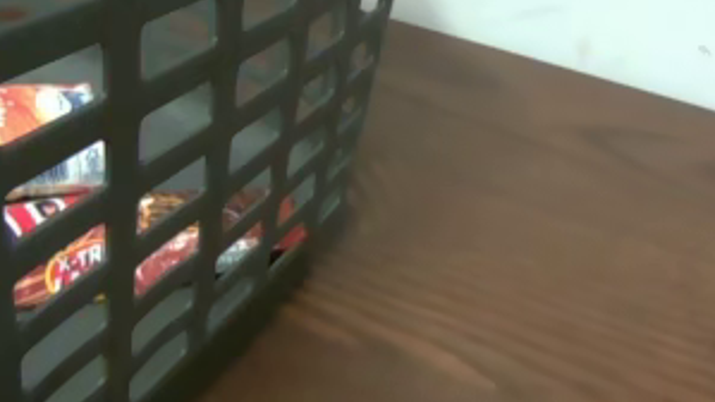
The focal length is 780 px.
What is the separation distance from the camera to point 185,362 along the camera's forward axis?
278mm

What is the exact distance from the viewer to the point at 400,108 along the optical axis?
50.6 centimetres

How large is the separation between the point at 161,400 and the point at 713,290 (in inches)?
10.74

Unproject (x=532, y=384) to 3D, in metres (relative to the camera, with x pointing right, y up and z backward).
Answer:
(0.074, -0.077, -0.320)

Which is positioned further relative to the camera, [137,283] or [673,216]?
[673,216]

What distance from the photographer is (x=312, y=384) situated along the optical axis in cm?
31.4

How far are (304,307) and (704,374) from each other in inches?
7.19

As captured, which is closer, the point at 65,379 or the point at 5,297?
the point at 5,297

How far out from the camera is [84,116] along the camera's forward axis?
0.544 ft

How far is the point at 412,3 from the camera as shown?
24.52 inches

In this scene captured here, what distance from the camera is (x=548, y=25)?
585 mm

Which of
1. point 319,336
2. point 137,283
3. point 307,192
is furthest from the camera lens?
point 319,336

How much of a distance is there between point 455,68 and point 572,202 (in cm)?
17.0

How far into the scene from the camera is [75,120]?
16.4cm

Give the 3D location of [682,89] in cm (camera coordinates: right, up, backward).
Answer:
(25.0, 8.6, -56.7)

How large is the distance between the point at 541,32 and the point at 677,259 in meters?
0.25

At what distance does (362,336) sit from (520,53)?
0.34 m

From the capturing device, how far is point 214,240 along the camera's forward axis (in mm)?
245

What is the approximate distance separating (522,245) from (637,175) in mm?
119

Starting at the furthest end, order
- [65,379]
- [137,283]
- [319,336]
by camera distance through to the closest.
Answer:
[319,336] → [137,283] → [65,379]

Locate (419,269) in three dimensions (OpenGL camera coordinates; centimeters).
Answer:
(3.1, -3.3, -37.7)

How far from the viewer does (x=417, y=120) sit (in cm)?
49.6
